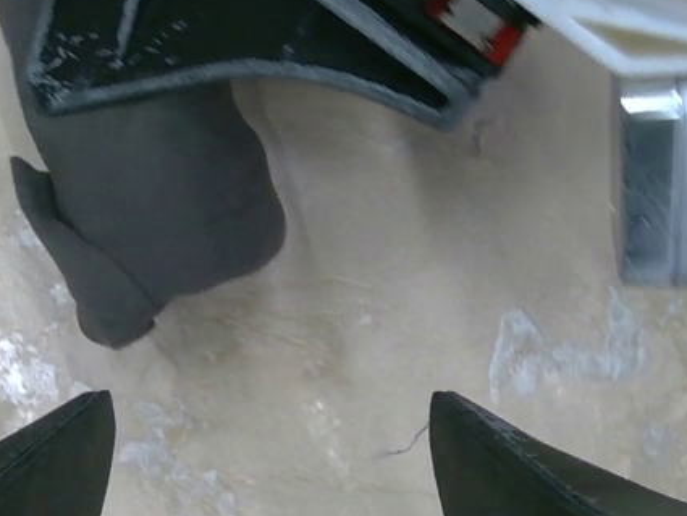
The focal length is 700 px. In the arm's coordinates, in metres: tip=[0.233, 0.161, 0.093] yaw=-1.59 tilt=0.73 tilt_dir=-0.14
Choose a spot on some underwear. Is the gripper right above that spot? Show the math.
Underwear: pixel (149, 214)
Spot straight below the gripper: (241, 336)
Error right in the picture ≈ -0.028 m
Error up in the picture ≈ 0.039 m
Picture right, in the arm's axes = (cos(yaw), sin(yaw)) = (cos(-1.59), sin(-1.59)) = (-0.019, -1.000)
Picture up, in the arm's axes = (-sin(yaw), cos(yaw)) = (1.000, -0.019)
Move = error right * picture right + error up * picture up = -0.028 * (-0.019, -1.000) + 0.039 * (1.000, -0.019) = (0.040, 0.027) m
New position = tip + move = (0.233, 0.161) + (0.040, 0.027) = (0.273, 0.188) m
Distance to move = sqrt(0.040^2 + 0.027^2) = 0.048 m
Lined up (within 0.02 m)? 0.048 >= 0.02, so no
